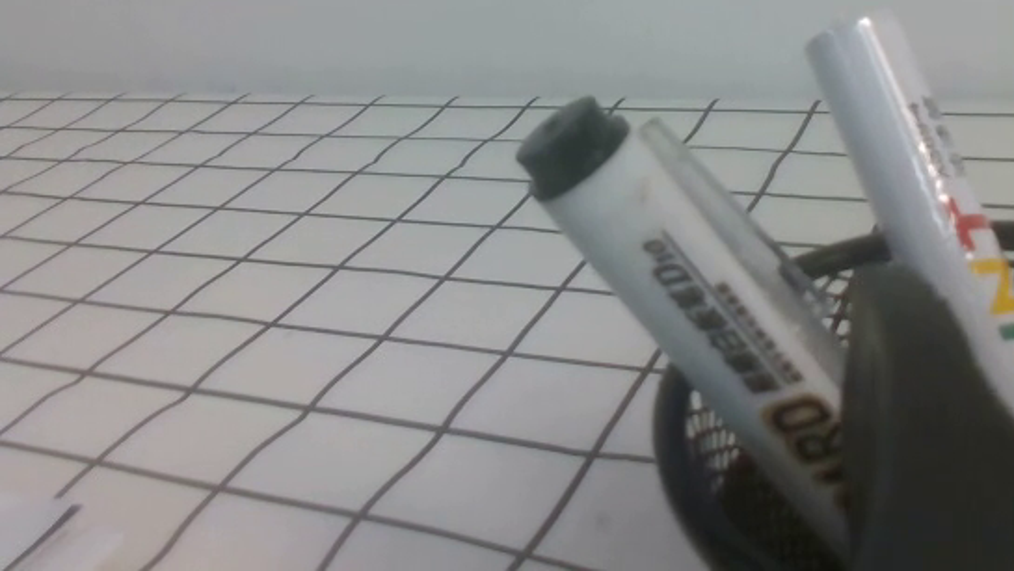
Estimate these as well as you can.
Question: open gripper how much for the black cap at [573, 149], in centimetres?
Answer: Around 1.3 centimetres across.

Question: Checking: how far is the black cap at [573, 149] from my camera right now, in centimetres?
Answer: It's roughly 14.0 centimetres from the lens.

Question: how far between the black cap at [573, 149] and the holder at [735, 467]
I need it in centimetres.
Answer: roughly 5.4 centimetres

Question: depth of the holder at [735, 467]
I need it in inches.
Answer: Close to 6.3 inches.

